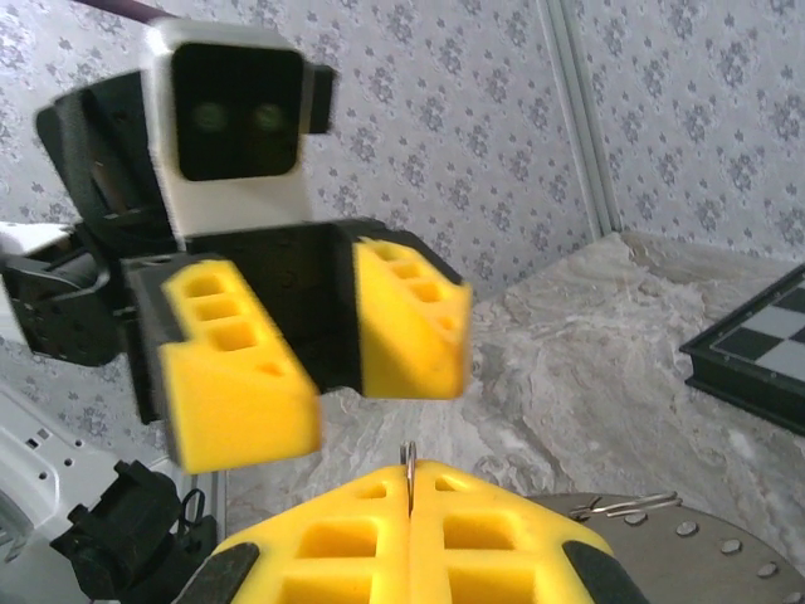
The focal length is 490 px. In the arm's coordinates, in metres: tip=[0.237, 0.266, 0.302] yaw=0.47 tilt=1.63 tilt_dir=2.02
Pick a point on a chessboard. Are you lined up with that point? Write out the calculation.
Chessboard: pixel (747, 359)
Where the gripper would land if lowered straight down: below the picture
Error right in the picture ≈ 0.230 m
Error up in the picture ≈ 0.294 m
Picture right, in the arm's axes = (cos(yaw), sin(yaw)) = (cos(0.47), sin(0.47)) = (0.892, 0.453)
Picture up, in the arm's axes = (-sin(yaw), cos(yaw)) = (-0.453, 0.892)
Move = error right * picture right + error up * picture up = 0.230 * (0.892, 0.453) + 0.294 * (-0.453, 0.892) = (0.072, 0.366) m
Target = tip + move = (0.237, 0.266) + (0.072, 0.366) = (0.309, 0.632) m
Length of the move = sqrt(0.072^2 + 0.366^2) = 0.373 m
Lined up (within 0.02 m)? 0.373 >= 0.02, so no
